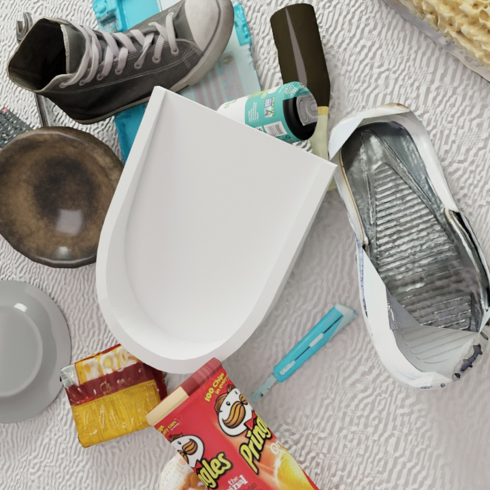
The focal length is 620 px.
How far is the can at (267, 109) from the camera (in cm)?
60.7
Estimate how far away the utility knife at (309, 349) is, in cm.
61.8
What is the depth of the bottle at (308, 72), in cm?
62.3
